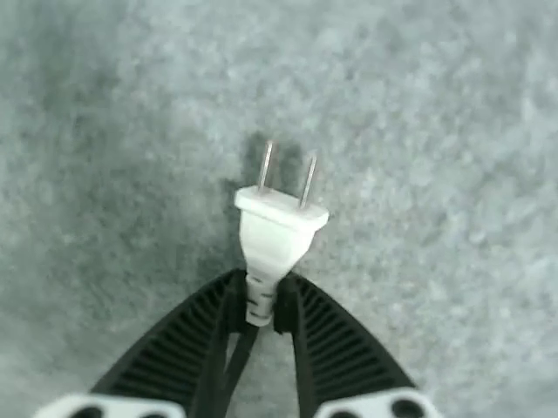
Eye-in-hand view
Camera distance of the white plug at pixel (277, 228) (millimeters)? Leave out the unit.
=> 99
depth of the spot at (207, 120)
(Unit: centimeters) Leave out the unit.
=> 11
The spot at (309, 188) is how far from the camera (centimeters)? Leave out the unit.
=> 10
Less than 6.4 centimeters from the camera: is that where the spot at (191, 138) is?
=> no
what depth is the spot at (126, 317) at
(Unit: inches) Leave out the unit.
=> 5
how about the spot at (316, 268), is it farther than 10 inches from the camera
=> no
